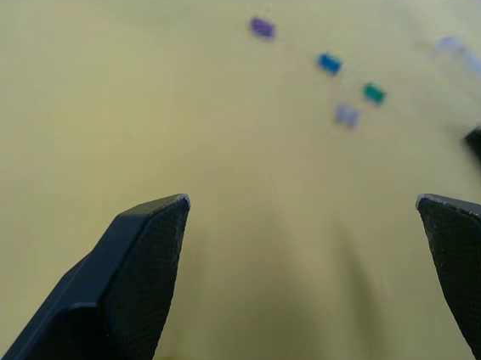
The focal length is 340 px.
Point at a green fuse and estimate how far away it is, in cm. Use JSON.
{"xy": [375, 92], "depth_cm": 27.6}
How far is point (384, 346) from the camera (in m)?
0.150
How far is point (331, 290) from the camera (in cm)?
16.1
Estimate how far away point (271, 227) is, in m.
0.167
